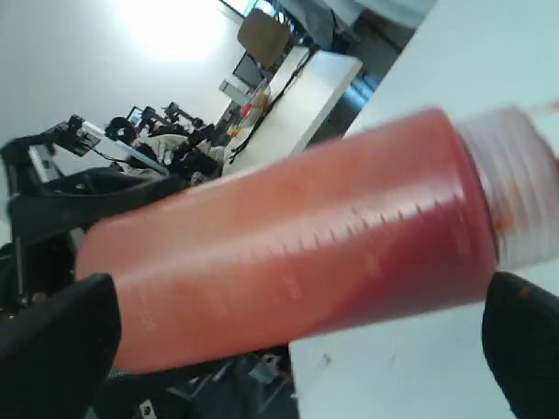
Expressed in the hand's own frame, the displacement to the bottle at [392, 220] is 0.028 m to the right, 0.021 m up and 0.024 m forward.
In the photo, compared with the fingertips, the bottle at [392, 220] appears higher.
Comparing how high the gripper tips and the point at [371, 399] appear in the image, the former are higher.
